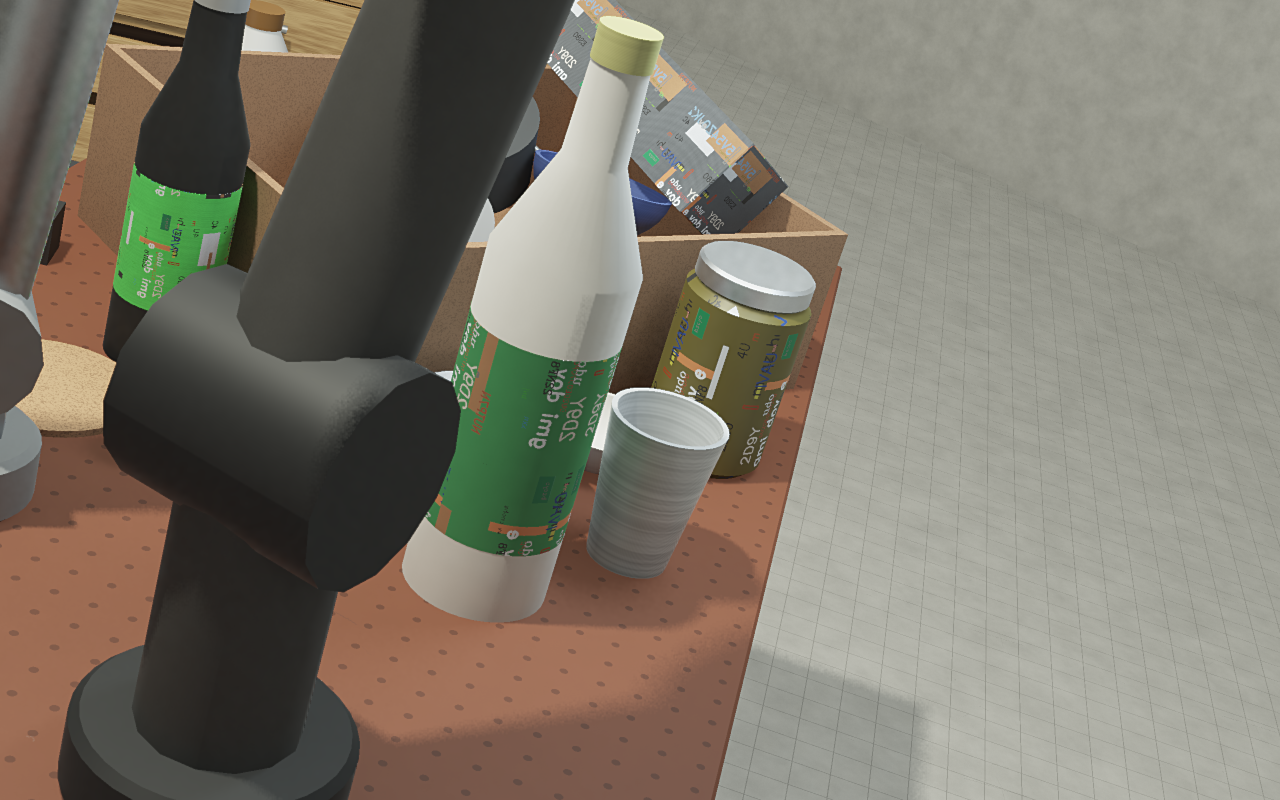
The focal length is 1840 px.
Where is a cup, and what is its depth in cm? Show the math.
Pixel: (650, 478)
Edge pixels: (641, 578), (674, 393)
Size in pixels = √((674 − 641)² + (578 − 393)²) = 188 px
Physical size ≈ 10.3 cm
Distance = focal length × physical size / size in pixels = 1840 × 10.3 / 188 = 100.8 cm
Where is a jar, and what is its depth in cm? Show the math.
Pixel: (737, 343)
Edge pixels: (667, 338), (787, 380)
Size in pixels = √((787 − 667)² + (380 − 338)²) = 127 px
Physical size ≈ 7.7 cm
Distance = focal length × physical size / size in pixels = 1840 × 7.7 / 127 = 111.6 cm
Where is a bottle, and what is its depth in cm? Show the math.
Pixel: (540, 353)
Edge pixels: (469, 618), (629, 19)
Size in pixels = √((629 − 469)² + (618 − 19)²) = 620 px
Physical size ≈ 30.6 cm
Distance = focal length × physical size / size in pixels = 1840 × 30.6 / 620 = 90.8 cm
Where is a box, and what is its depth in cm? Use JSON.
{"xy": [679, 134], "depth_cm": 123.7}
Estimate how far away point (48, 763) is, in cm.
74.3
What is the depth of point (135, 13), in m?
2.38
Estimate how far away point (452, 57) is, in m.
0.64
